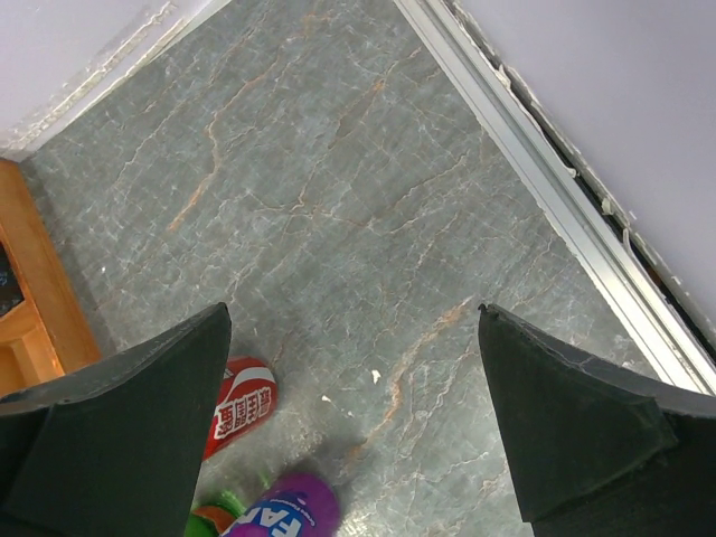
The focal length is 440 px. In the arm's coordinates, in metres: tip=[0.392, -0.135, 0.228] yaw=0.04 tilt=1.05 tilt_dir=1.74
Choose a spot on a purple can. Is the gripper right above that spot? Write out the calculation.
Purple can: pixel (299, 508)
Going straight down, the gripper lands at: (414, 327)
Offset right in the image ~ -0.076 m
Offset up in the image ~ -0.125 m
Image right, in the arm's axes = (cos(yaw), sin(yaw)) = (cos(0.04), sin(0.04)) = (0.999, 0.040)
Image up, in the arm's axes = (-sin(yaw), cos(yaw)) = (-0.040, 0.999)
Move = offset right * image right + offset up * image up = -0.076 * (0.999, 0.040) + (-0.125) * (-0.040, 0.999) = (-0.071, -0.128) m
Goal = tip + move = (0.392, -0.135) + (-0.071, -0.128) = (0.321, -0.263) m
Length of the move = sqrt((-0.071)**2 + (-0.128)**2) = 0.146 m
Lined up (within 0.02 m)? 0.146 >= 0.02, so no
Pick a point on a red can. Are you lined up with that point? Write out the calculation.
Red can: pixel (247, 403)
Going straight down, the gripper lands at: (414, 327)
Offset right in the image ~ -0.115 m
Offset up in the image ~ -0.054 m
Image right, in the arm's axes = (cos(yaw), sin(yaw)) = (cos(0.04), sin(0.04)) = (0.999, 0.040)
Image up, in the arm's axes = (-sin(yaw), cos(yaw)) = (-0.040, 0.999)
Move = offset right * image right + offset up * image up = -0.115 * (0.999, 0.040) + (-0.054) * (-0.040, 0.999) = (-0.113, -0.059) m
Goal = tip + move = (0.392, -0.135) + (-0.113, -0.059) = (0.279, -0.194) m
Length of the move = sqrt((-0.113)**2 + (-0.059)**2) = 0.127 m
Lined up (within 0.02 m)? 0.127 >= 0.02, so no
